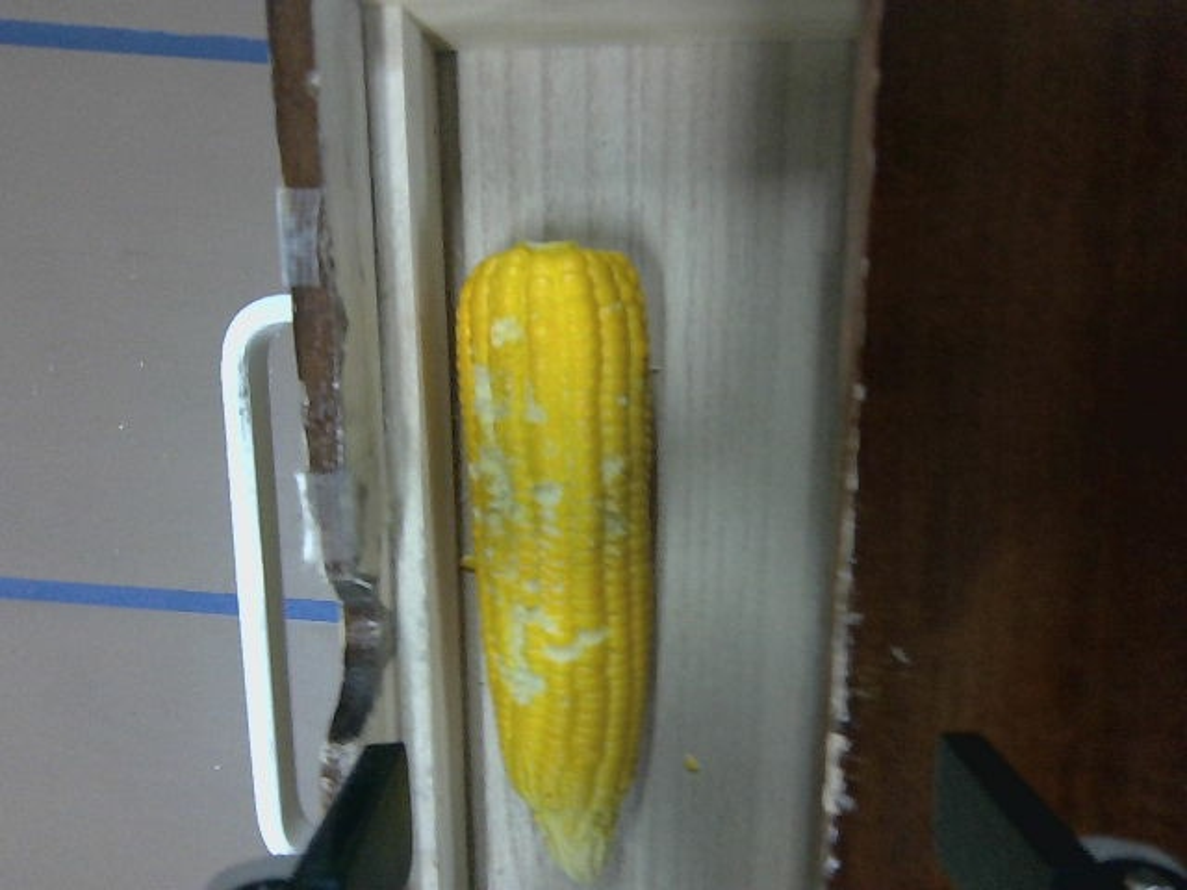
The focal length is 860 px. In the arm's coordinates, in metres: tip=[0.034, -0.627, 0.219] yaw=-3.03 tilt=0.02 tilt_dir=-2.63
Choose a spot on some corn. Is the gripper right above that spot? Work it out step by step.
Corn: at (549, 314)
Spot straight below the gripper: (641, 627)
Offset right in the picture ≈ -0.023 m
Offset up in the picture ≈ 0.085 m
Picture right, in the arm's axes = (cos(yaw), sin(yaw)) = (cos(-3.03), sin(-3.03)) = (-0.994, -0.111)
Picture up, in the arm's axes = (-sin(yaw), cos(yaw)) = (0.111, -0.994)
Move = offset right · picture right + offset up · picture up = -0.023 · (-0.994, -0.111) + 0.085 · (0.111, -0.994) = (0.032, -0.082) m
Target = tip + move = (0.034, -0.627) + (0.032, -0.082) = (0.066, -0.709) m
Distance to move = √(0.032² + (-0.082)²) = 0.088 m
Lined up (within 0.02 m)? 0.088 ≥ 0.02, so no
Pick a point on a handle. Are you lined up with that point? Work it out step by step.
Handle: at (262, 319)
Spot straight below the gripper: (641, 627)
Offset right in the picture ≈ -0.097 m
Offset up in the picture ≈ 0.086 m
Picture right, in the arm's axes = (cos(yaw), sin(yaw)) = (cos(-3.03), sin(-3.03)) = (-0.994, -0.111)
Picture up, in the arm's axes = (-sin(yaw), cos(yaw)) = (0.111, -0.994)
Move = offset right · picture right + offset up · picture up = -0.097 · (-0.994, -0.111) + 0.086 · (0.111, -0.994) = (0.106, -0.075) m
Target = tip + move = (0.034, -0.627) + (0.106, -0.075) = (0.140, -0.702) m
Distance to move = √(0.106² + (-0.075)²) = 0.130 m
Lined up (within 0.02 m)? 0.130 ≥ 0.02, so no
